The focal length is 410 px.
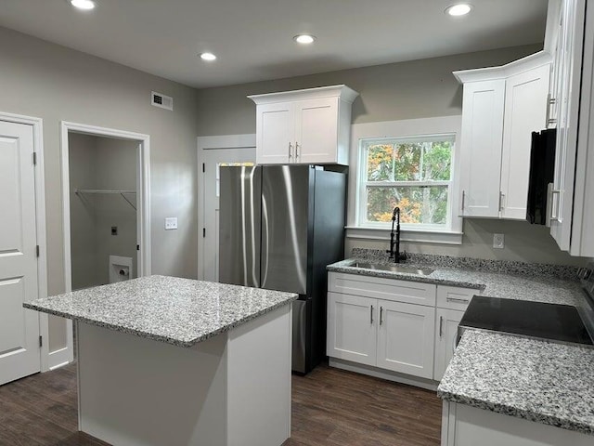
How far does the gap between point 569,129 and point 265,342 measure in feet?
5.36

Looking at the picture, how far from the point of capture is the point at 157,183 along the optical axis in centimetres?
429

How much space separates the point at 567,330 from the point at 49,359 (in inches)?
146

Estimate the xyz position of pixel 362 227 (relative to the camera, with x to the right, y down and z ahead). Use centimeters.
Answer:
(62, 4, 387)

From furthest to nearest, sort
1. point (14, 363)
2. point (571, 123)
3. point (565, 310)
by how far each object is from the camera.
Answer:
point (14, 363), point (565, 310), point (571, 123)

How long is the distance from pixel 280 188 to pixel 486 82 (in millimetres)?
1749

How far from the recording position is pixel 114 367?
7.43 feet

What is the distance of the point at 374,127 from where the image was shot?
378 centimetres

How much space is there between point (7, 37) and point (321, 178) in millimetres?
2608

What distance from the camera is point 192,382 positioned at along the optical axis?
2002 millimetres

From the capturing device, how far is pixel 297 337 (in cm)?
342

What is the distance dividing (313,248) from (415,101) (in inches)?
62.6

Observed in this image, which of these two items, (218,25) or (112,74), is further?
(112,74)

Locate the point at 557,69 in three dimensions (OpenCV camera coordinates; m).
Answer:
(1.12, -0.66, 1.74)

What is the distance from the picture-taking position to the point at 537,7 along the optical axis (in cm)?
255

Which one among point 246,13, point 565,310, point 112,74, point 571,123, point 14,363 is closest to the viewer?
point 571,123

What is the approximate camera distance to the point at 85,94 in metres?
3.59

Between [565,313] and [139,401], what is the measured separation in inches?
89.6

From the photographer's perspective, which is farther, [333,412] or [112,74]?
[112,74]

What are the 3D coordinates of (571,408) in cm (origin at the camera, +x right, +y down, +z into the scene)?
(78, 52, 115)

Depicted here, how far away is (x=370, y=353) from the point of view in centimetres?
332

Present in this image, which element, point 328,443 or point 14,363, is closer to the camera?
point 328,443

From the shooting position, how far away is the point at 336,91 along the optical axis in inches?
141
